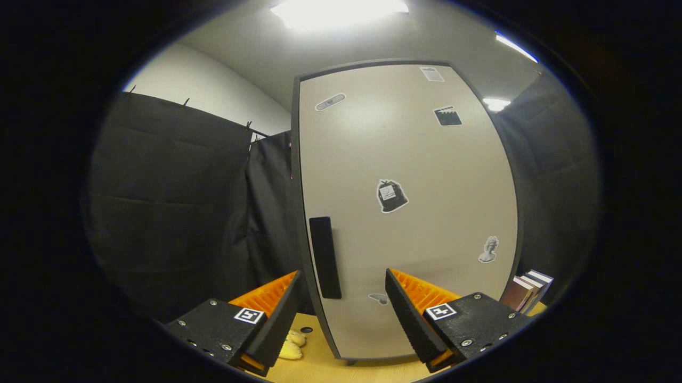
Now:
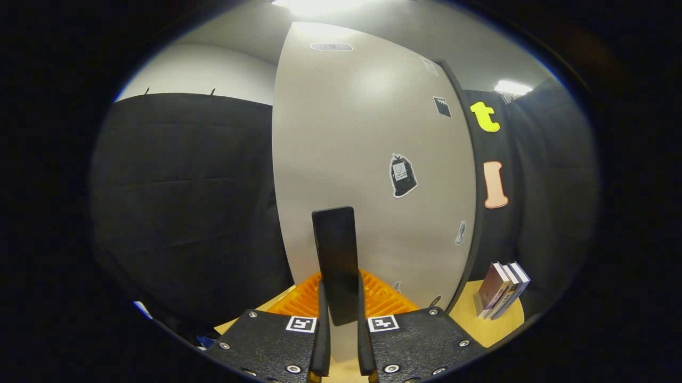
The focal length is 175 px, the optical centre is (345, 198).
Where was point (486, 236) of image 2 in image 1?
hidden
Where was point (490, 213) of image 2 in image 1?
hidden
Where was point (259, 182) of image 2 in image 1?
[231, 210]
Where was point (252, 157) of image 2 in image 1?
[223, 183]
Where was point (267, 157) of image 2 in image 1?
[238, 184]
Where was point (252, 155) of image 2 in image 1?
[223, 180]
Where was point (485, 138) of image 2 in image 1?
hidden
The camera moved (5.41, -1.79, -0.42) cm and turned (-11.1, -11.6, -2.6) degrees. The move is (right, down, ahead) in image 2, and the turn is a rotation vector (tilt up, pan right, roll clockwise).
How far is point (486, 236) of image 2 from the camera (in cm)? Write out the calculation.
In image 1: hidden, so can't triangulate
Estimated depth ≈ 70.1 cm
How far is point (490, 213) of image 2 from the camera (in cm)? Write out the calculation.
In image 1: hidden, so can't triangulate
Estimated depth ≈ 69.4 cm
